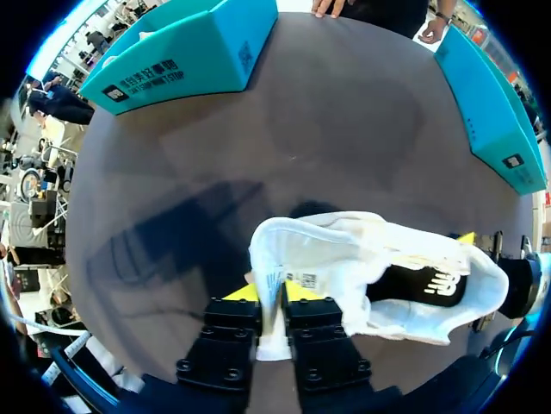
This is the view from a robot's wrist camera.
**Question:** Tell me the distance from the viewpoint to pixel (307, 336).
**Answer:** 2.5 inches

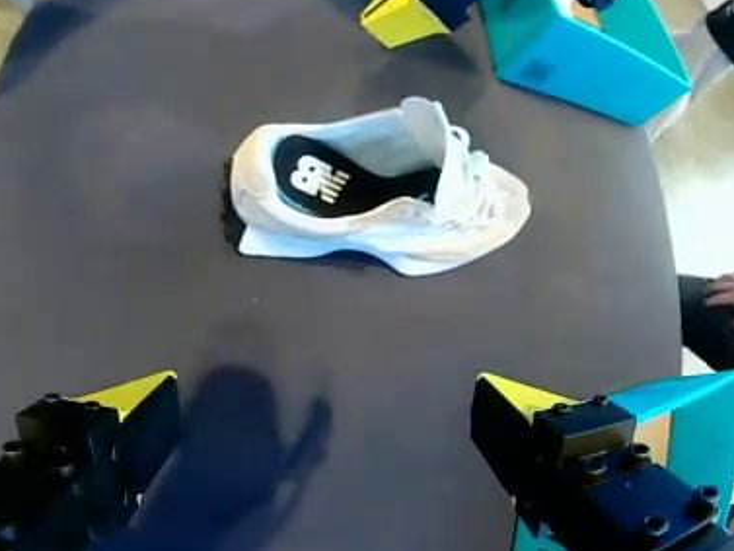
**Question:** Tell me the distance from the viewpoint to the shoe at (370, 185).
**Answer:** 13.8 inches

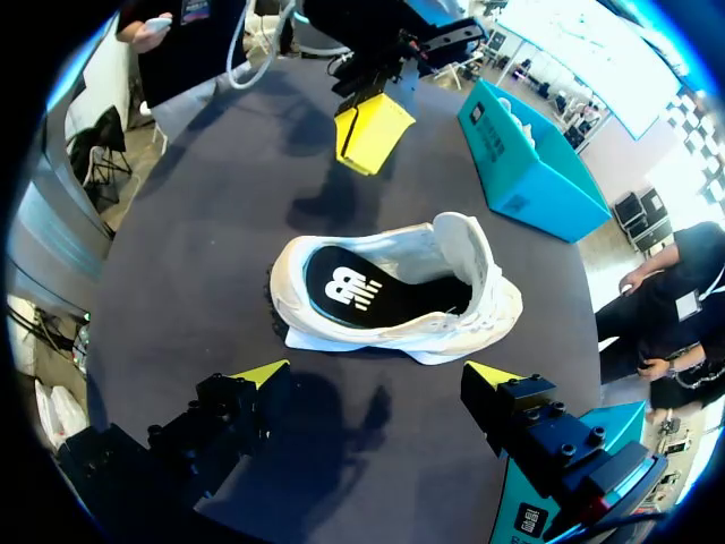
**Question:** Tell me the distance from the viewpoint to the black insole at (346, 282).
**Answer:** 7.4 inches

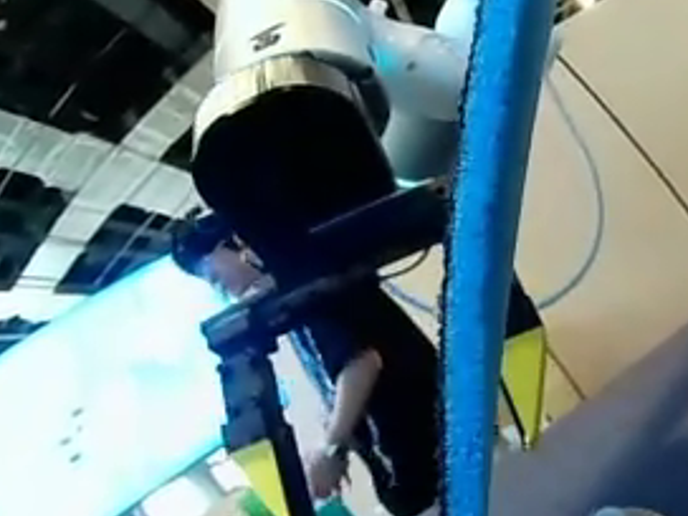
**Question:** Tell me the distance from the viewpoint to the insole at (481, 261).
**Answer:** 2.5 inches

